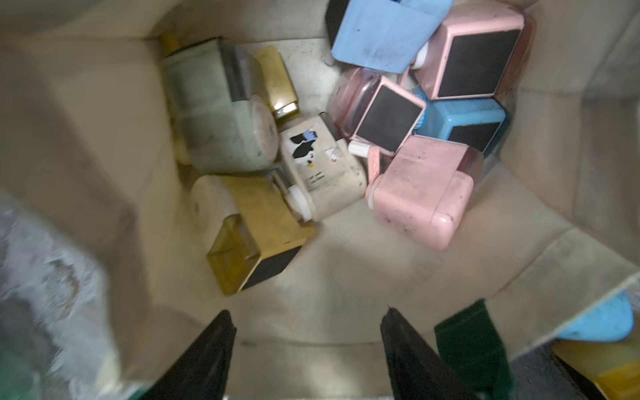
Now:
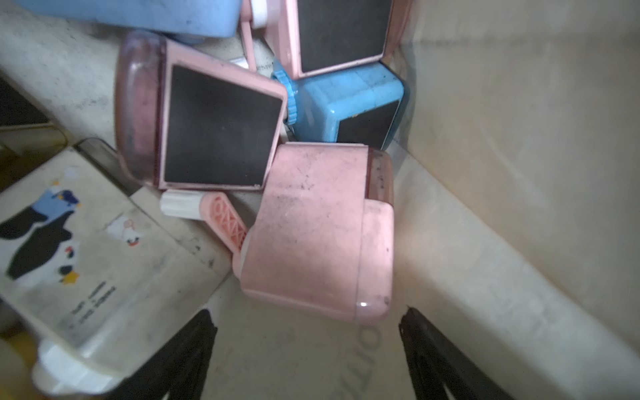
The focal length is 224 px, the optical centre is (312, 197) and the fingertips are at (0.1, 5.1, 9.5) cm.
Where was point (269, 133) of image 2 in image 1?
[409, 124]
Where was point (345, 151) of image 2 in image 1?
[452, 145]
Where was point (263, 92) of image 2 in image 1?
[414, 103]
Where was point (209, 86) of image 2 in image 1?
[391, 96]
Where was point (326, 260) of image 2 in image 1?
[423, 192]
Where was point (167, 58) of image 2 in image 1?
[380, 82]
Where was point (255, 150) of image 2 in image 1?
[399, 132]
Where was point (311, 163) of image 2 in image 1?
[428, 147]
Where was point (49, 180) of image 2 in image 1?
[309, 125]
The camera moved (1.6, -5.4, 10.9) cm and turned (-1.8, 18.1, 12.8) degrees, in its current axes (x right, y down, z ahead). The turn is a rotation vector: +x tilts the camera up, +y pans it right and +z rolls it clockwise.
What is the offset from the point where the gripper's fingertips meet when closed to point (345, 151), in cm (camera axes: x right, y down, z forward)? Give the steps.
In image 1: (452, 145)
Lens distortion: small, but non-square pixels can throw off triangulation
Estimated depth ~ 12.8 cm
Right of the camera ~ 1.9 cm
Down from the camera ~ -2.4 cm
Offset = (right, down, depth) - fingertips = (1.9, -2.4, 12.8) - (0.1, 5.1, 9.5) = (1.8, -7.5, 3.3) cm
Between the fingers? no
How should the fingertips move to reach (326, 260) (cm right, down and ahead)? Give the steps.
In image 1: (423, 192)
Lens distortion: small, but non-square pixels can throw off triangulation
Estimated depth ~ 9.9 cm
Right of the camera ~ 0.6 cm
Down from the camera ~ 2.6 cm
Offset = (right, down, depth) - fingertips = (0.6, 2.6, 9.9) - (0.1, 5.1, 9.5) = (0.5, -2.5, 0.4) cm
Between the fingers? no
